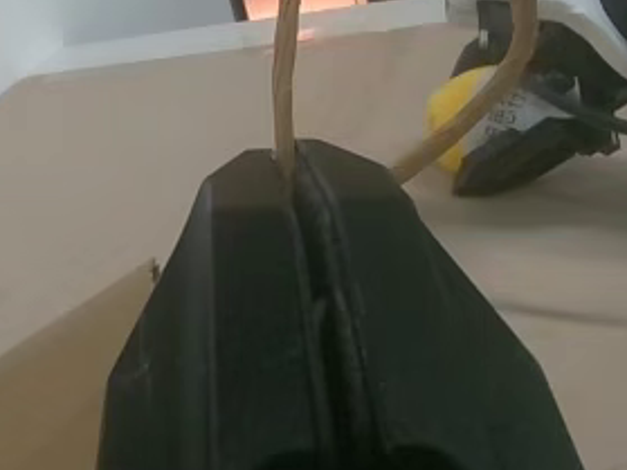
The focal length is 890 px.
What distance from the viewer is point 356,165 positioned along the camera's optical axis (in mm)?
85

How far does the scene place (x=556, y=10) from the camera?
0.371 meters

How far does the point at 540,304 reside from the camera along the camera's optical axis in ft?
1.243

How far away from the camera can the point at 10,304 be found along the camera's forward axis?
0.504 metres

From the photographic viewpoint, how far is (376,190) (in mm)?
80

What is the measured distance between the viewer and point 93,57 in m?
0.928

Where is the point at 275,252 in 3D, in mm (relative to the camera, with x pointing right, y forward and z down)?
(-3, 73, 1)

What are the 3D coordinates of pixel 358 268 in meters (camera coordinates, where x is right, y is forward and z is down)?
(0.003, 0.070, 0.002)

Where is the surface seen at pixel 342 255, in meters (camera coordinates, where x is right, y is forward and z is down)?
(0.002, 0.071, 0.001)

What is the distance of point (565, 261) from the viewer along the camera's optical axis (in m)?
0.400

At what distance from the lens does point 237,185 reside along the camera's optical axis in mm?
84

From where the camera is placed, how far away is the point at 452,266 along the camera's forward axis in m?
0.076
